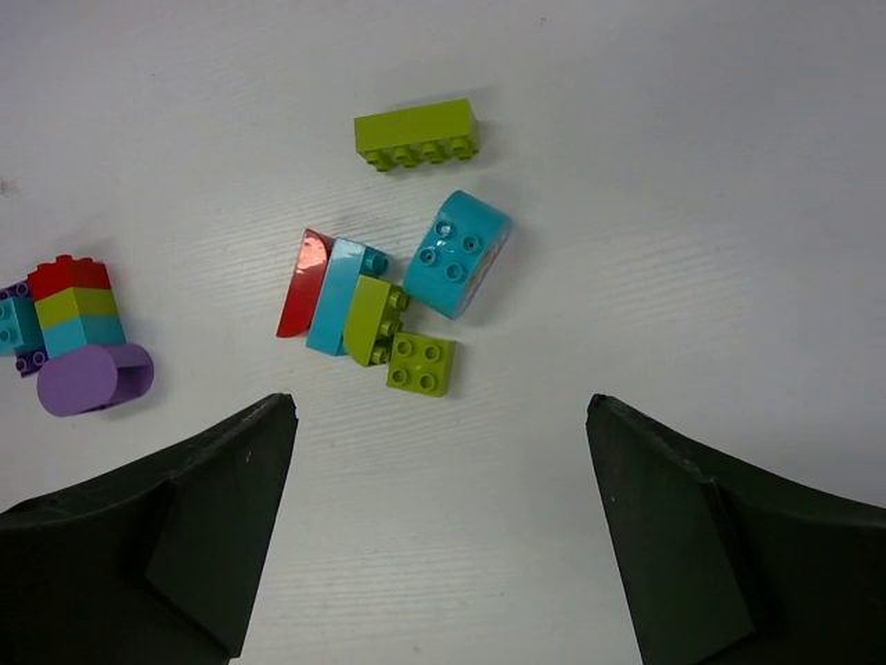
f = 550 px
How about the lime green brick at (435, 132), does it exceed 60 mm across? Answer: no
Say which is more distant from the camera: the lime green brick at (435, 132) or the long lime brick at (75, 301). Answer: the long lime brick
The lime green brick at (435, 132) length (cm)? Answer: about 6.5 cm
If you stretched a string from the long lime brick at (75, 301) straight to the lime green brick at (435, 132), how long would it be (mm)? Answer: about 246 mm
